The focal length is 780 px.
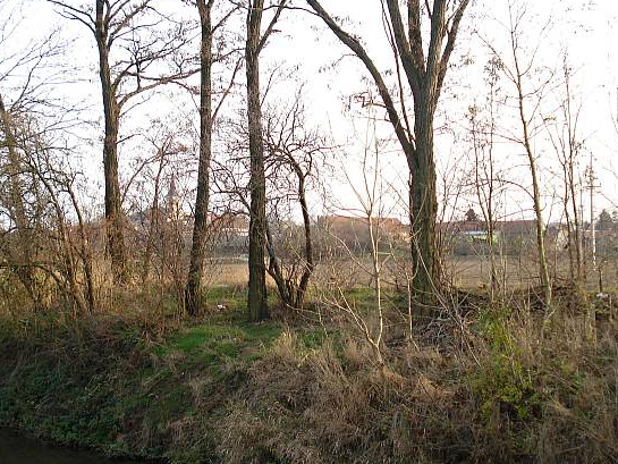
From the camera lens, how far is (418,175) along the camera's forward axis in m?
12.9

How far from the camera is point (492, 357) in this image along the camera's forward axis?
966cm

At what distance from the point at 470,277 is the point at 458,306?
9.57ft

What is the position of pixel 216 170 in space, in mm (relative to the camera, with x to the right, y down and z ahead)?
(-1932, -1271, 16046)

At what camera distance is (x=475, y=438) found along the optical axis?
9.31m

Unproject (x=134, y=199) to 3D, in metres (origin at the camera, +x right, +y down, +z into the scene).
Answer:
(-3.77, -0.71, 16.59)

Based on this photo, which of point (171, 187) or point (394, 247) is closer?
point (394, 247)

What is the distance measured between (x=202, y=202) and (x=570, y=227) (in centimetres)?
756

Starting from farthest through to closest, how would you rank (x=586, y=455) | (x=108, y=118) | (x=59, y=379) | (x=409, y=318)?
1. (x=108, y=118)
2. (x=59, y=379)
3. (x=409, y=318)
4. (x=586, y=455)

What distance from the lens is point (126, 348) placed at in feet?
50.9

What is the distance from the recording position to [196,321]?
16456mm

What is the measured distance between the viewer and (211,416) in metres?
12.4

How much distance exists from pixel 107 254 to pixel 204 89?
4.37 metres

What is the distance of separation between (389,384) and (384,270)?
8.60ft

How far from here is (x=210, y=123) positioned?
55.2ft

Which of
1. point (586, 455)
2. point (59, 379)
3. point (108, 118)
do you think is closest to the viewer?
point (586, 455)

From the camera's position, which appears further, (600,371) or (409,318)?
(409,318)

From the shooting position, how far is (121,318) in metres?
16.0

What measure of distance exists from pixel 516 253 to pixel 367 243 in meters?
2.21

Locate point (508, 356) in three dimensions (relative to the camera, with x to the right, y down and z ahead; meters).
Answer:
(2.43, 1.52, 9.54)

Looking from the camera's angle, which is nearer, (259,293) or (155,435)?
(155,435)

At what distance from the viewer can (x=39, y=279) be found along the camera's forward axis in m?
17.4

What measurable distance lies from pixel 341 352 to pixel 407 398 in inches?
86.6
